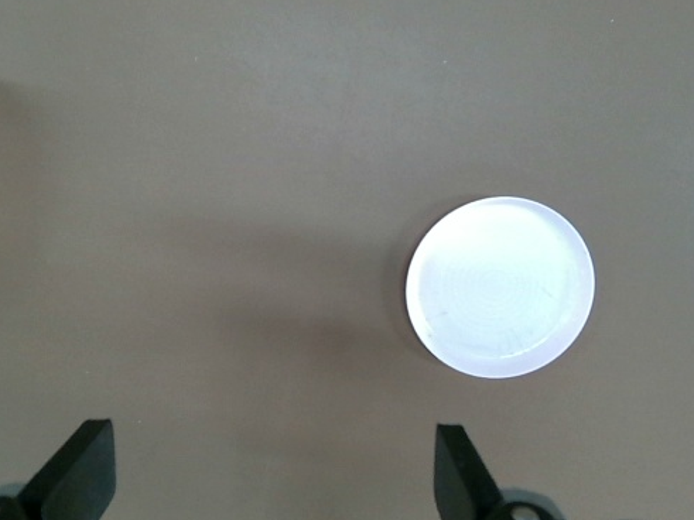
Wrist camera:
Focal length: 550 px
The white plate near [502, 274] is approximately 0.185 m in width.
